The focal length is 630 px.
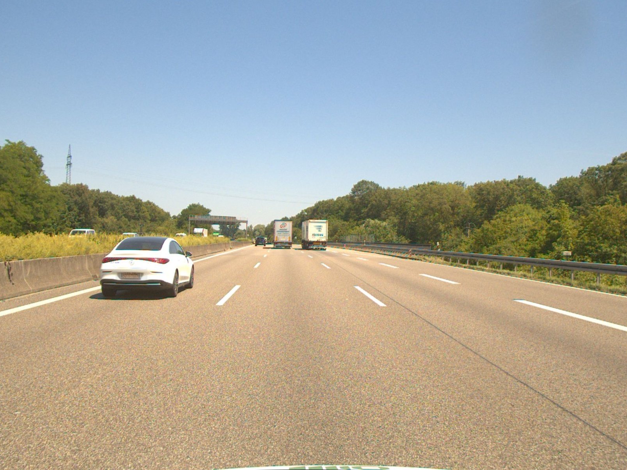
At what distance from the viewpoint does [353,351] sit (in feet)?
28.2

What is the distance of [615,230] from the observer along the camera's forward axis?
90.6 ft

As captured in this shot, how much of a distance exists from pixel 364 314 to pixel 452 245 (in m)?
37.4

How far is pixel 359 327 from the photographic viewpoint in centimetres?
1107

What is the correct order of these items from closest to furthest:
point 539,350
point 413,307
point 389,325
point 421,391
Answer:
point 421,391 → point 539,350 → point 389,325 → point 413,307

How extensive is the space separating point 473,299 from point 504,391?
34.1 ft

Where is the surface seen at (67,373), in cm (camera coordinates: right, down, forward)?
(-275, 148, 704)

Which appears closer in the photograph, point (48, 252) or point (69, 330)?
point (69, 330)

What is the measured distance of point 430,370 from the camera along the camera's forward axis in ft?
24.4

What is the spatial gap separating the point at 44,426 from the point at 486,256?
3081cm

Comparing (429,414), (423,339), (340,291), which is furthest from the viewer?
(340,291)

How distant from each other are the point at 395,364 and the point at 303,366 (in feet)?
3.73

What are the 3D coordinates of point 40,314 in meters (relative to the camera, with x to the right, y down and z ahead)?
(-5.31, 1.47, 12.27)

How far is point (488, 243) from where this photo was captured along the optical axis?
40.9 m

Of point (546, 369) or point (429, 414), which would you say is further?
point (546, 369)

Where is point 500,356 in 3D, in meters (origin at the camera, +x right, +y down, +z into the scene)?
(2.47, 1.53, 8.40)

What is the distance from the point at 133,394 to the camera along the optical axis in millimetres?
6058

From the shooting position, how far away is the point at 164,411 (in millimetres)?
5619

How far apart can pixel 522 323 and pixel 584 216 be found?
769 inches

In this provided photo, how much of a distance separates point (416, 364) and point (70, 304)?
29.9ft

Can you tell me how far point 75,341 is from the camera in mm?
9299

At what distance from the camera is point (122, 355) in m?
8.10

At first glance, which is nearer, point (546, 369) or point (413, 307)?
point (546, 369)
